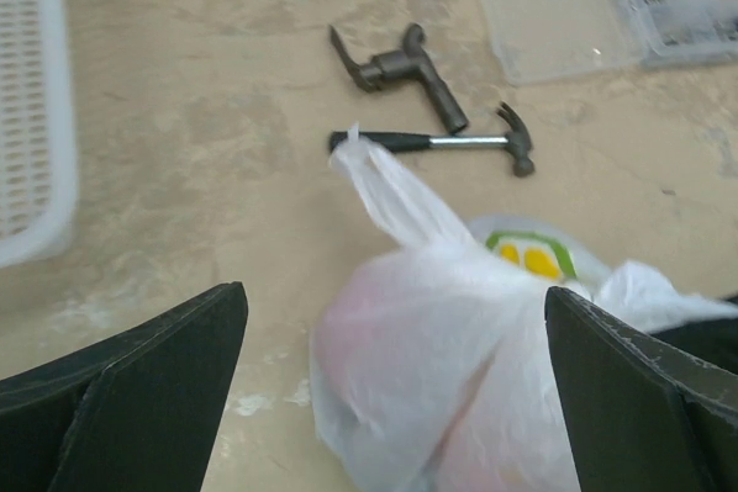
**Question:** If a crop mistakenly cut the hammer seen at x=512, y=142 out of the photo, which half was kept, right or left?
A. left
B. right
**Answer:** A. left

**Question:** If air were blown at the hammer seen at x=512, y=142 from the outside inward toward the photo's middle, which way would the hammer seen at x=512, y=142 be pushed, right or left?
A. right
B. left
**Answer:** B. left

